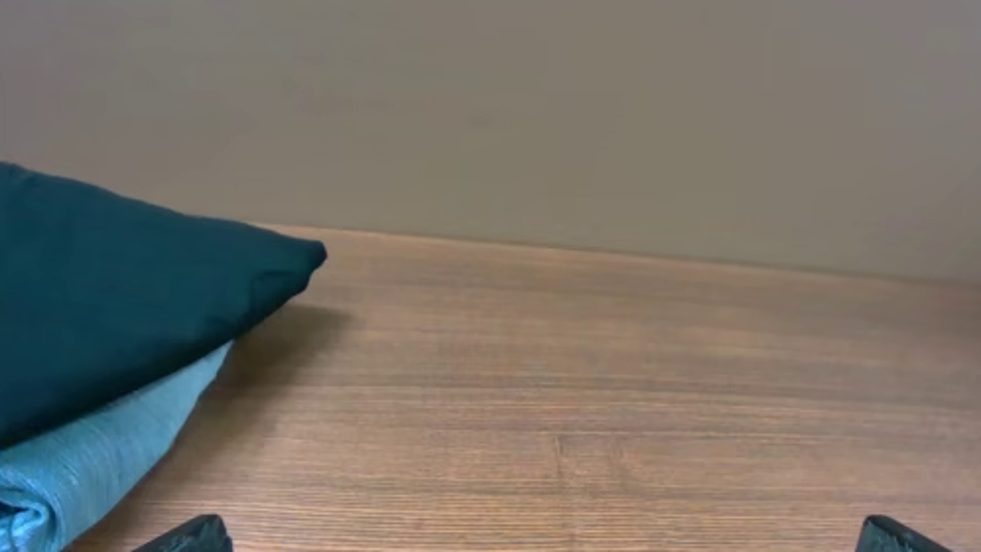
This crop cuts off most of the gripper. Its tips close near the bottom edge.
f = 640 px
Prompt: sideways move needed to align with the cloth located at column 10, row 509 (centimeters)? A rough figure will do.
Response: 21 cm left

Prompt: Along the approach direction, how far is the cloth located at column 10, row 509 past the fingertips (centimeters)? A rough figure will do.
Response: approximately 11 cm

